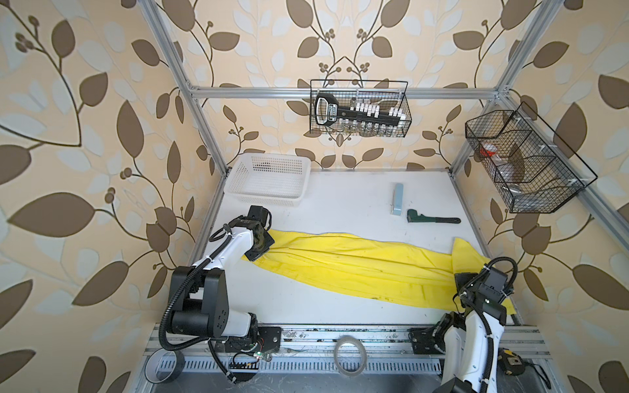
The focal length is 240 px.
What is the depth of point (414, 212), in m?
1.051
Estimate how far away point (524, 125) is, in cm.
79.2
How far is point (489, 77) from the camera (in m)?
0.904
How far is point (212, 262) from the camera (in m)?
0.483
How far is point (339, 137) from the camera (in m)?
1.115
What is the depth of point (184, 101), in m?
0.941
